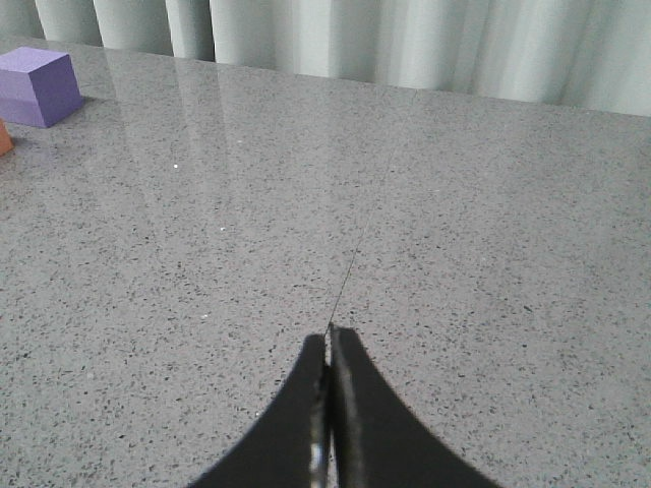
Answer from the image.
Along the camera's viewing axis, the spot at pixel <22, 113> is 52.0 cm out.
The distance from the spot at pixel <471, 442> to the spot at pixel <223, 240> is 22.3 cm.
Out of the spot at pixel <292, 301> and the spot at pixel <592, 409>, closest to the camera is the spot at pixel <592, 409>.
The distance from the camera to the spot at pixel <223, 240> is 38.7 cm.
